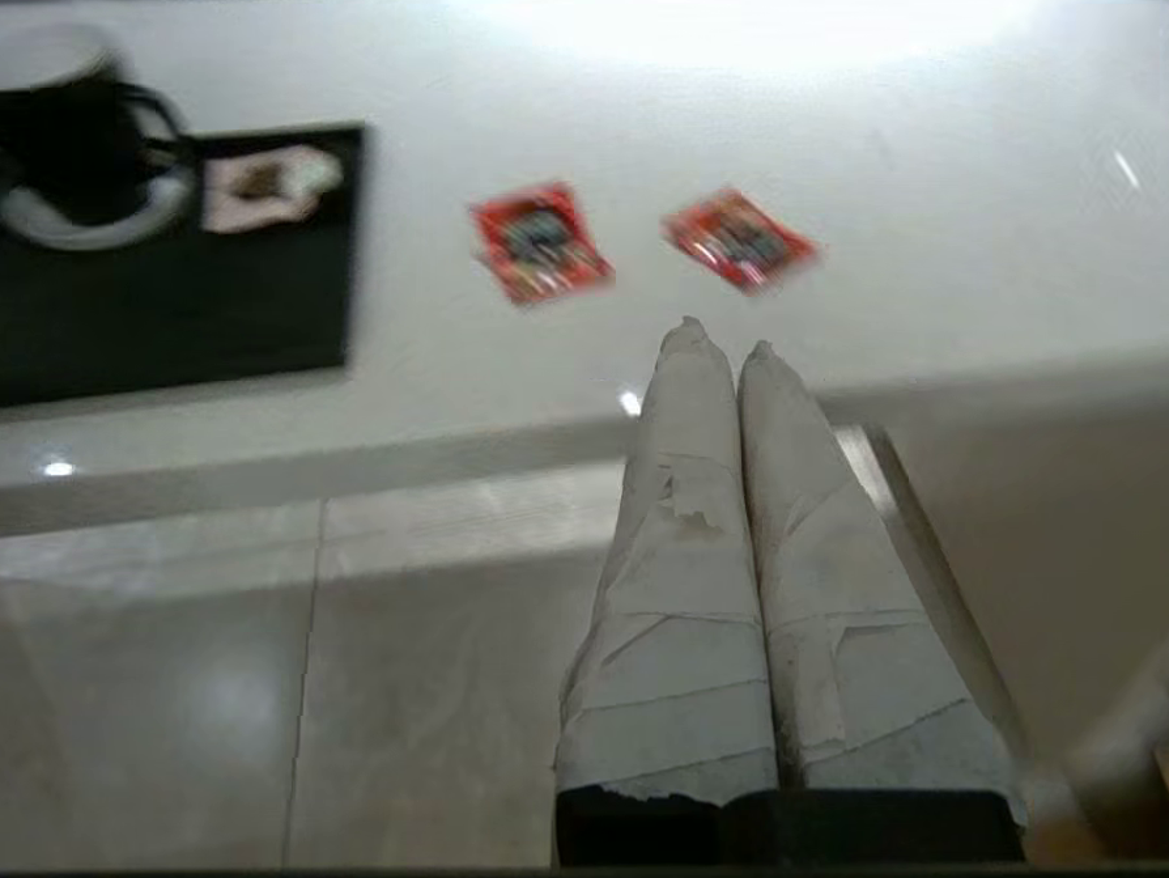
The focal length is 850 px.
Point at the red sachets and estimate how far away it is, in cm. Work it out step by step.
Location: (539, 241)
Edge pixels: (483, 261), (586, 229)
Size in the image = sqrt((586 - 483)^2 + (261 - 229)^2) = 108 px
Actual size: about 6.7 cm
Distance = focal length * actual size / size in the image = 850 * 6.7 / 108 = 52.7 cm
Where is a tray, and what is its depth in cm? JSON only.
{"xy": [81, 329], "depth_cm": 47.1}
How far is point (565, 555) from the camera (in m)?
1.386
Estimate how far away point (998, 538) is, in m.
1.203
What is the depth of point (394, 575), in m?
1.357
